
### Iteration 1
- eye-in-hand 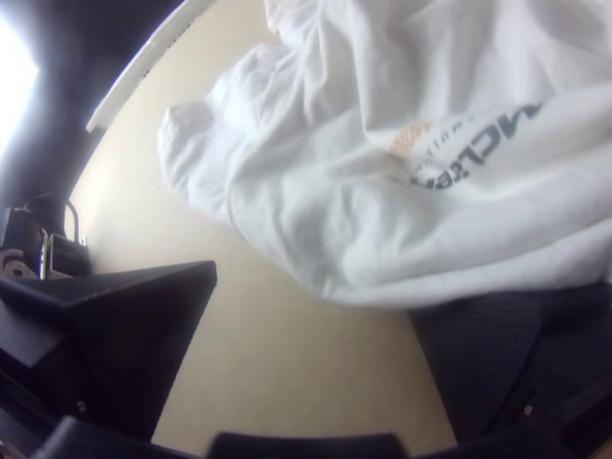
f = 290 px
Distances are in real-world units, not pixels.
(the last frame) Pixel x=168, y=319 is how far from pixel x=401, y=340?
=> Approx. 0.092 m

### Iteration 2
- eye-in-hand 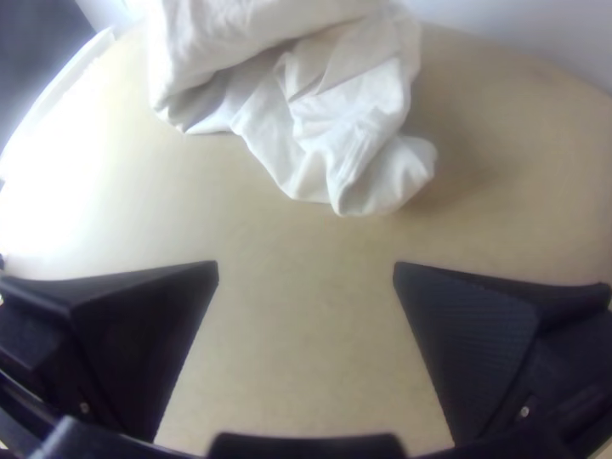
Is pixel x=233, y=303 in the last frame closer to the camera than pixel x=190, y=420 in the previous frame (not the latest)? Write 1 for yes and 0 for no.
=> 0
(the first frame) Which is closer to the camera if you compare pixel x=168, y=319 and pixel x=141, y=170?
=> Pixel x=168, y=319

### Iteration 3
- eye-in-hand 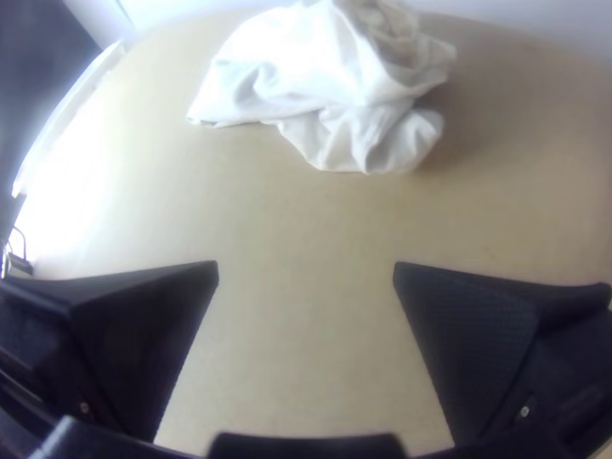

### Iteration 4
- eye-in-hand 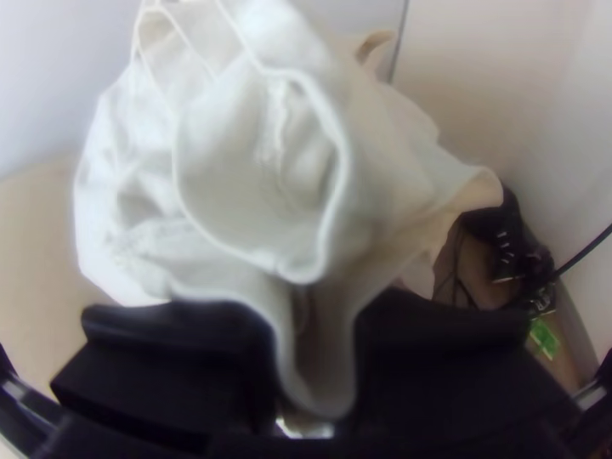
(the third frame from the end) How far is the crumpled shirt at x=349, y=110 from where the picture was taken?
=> Approx. 0.164 m
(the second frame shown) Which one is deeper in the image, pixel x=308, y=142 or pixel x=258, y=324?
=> Pixel x=258, y=324
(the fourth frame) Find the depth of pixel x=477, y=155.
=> Approx. 0.970 m
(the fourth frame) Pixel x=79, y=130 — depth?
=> Approx. 0.394 m
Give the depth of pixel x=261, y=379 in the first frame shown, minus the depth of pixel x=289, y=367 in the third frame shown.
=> -0.065 m
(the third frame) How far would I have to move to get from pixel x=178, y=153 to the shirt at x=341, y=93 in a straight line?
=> Approx. 0.224 m
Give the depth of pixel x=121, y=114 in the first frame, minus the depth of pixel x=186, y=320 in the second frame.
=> 0.328 m
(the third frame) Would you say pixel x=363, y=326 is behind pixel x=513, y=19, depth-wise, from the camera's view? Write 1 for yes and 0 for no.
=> 0
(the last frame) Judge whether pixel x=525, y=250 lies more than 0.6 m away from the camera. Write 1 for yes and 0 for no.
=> 1
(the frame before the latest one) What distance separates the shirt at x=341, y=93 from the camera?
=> Approx. 0.213 m
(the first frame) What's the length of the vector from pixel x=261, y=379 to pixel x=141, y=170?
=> Approx. 0.256 m
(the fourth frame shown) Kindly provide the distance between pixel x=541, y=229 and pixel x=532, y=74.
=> Approx. 0.862 m
